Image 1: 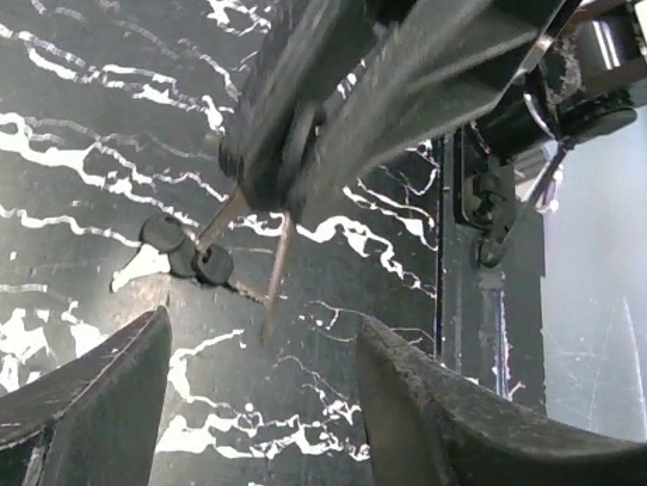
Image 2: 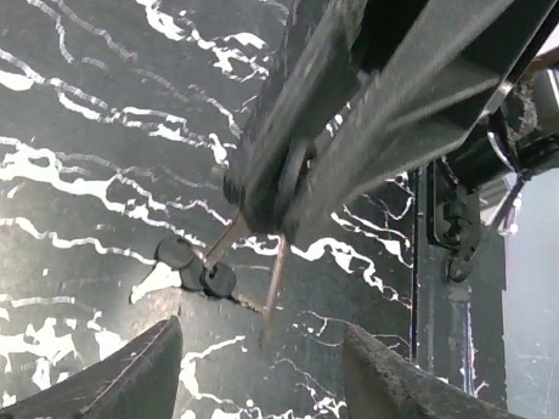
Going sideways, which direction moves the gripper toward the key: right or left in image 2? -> Left.
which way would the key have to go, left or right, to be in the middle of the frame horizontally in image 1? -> Right.
